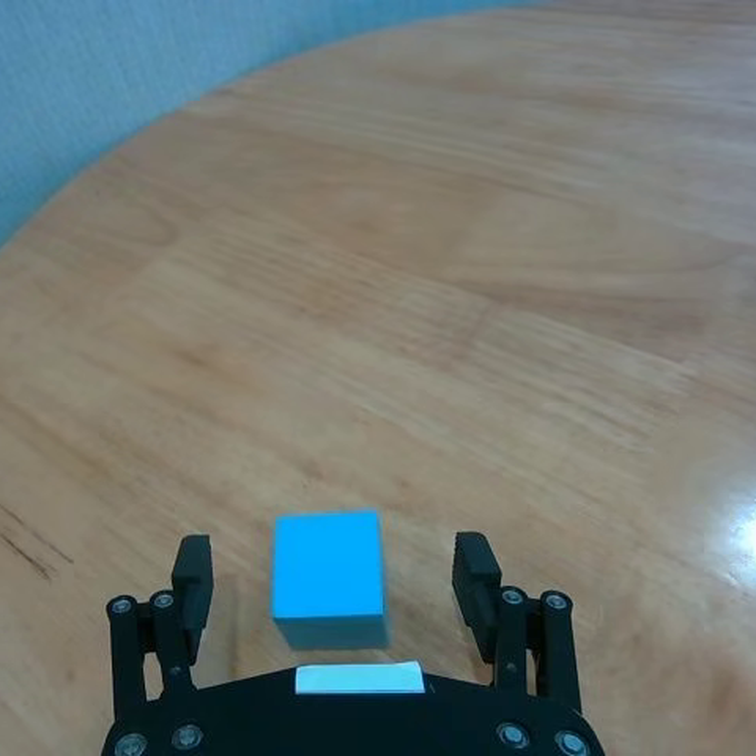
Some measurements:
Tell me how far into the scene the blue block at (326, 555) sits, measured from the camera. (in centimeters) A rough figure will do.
17 cm

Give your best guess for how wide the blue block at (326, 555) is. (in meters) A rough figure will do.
0.03 m

